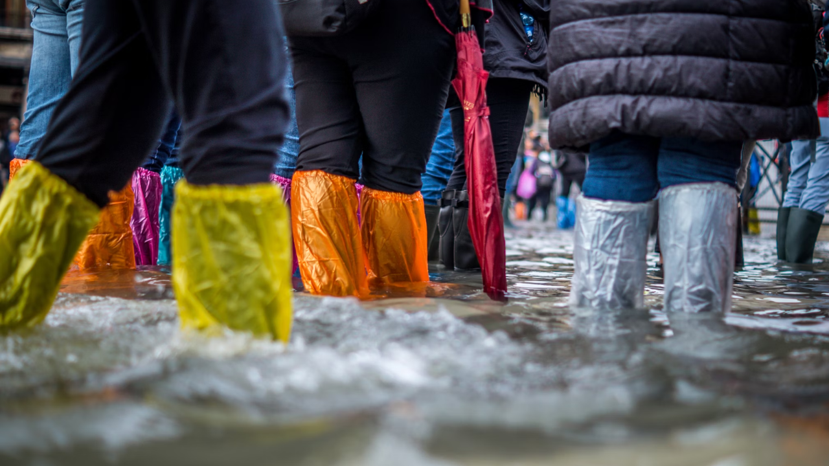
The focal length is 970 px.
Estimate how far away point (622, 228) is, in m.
2.368
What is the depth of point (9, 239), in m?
2.067
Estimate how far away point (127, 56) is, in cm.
217.1
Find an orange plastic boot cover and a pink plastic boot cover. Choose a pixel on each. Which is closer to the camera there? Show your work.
Orange plastic boot cover: pixel (328, 235), depth ≈ 262.3 cm
Pink plastic boot cover: pixel (146, 215), depth ≈ 336.6 cm
Depths: 262.3 < 336.6
Closer to the camera: orange plastic boot cover
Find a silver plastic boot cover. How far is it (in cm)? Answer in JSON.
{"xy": [697, 245], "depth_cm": 228.2}
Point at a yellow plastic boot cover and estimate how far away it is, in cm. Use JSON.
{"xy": [232, 258], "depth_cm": 192.6}
